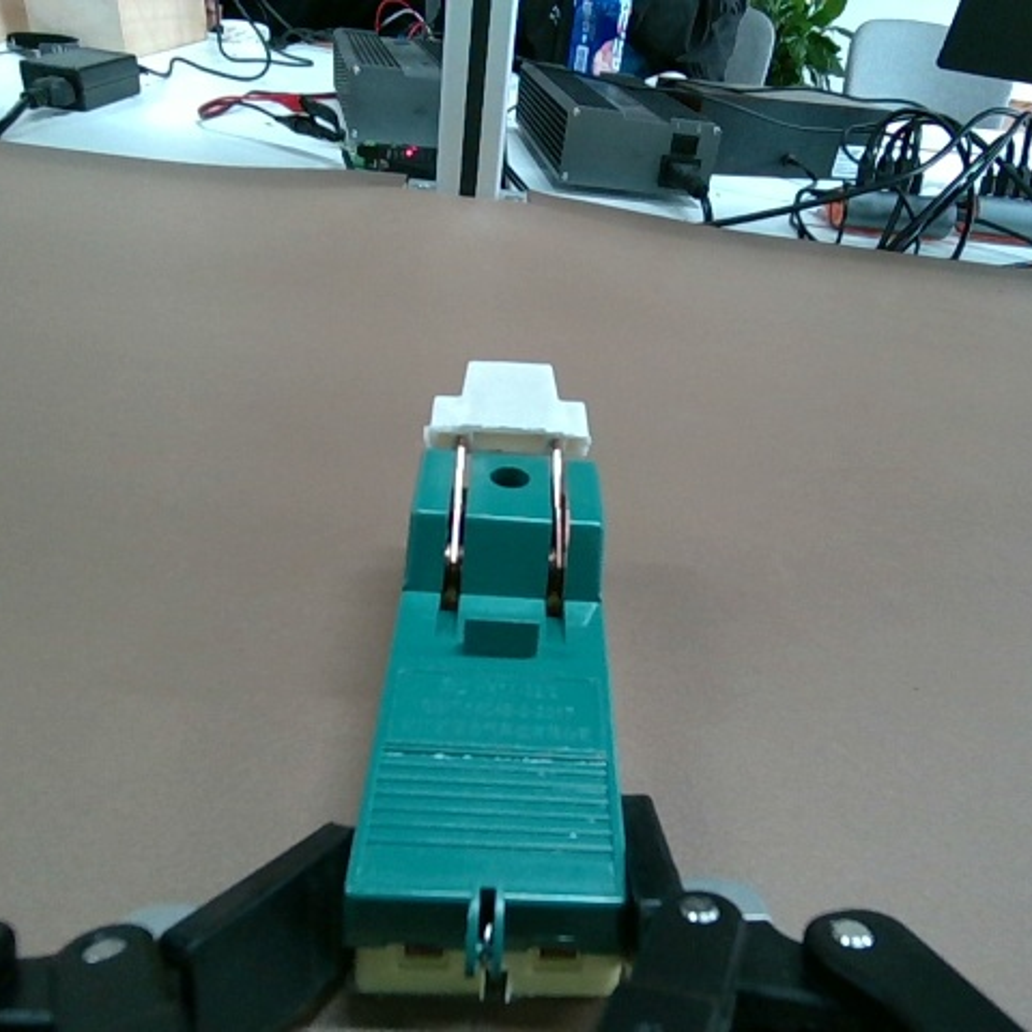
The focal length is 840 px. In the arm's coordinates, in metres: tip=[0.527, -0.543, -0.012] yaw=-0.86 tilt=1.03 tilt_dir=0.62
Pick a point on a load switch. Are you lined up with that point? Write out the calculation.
Load switch: at (491, 732)
Going straight down, the gripper lands at: (485, 840)
Error right in the image ≈ -0.003 m
Error up in the image ≈ 0.000 m
Image right, in the arm's axes = (cos(yaw), sin(yaw)) = (cos(-0.86), sin(-0.86)) = (0.652, -0.758)
Image up, in the arm's axes = (-sin(yaw), cos(yaw)) = (0.758, 0.652)
Move = error right * image right + error up * image up = -0.003 * (0.652, -0.758) + 0.000 * (0.758, 0.652) = (-0.002, 0.002) m
Goal = tip + move = (0.527, -0.543) + (-0.002, 0.002) = (0.525, -0.541) m
Distance to move = sqrt((-0.002)^2 + 0.002^2) = 0.003 m
Lined up (within 0.02 m)? 0.003 < 0.02, so yes
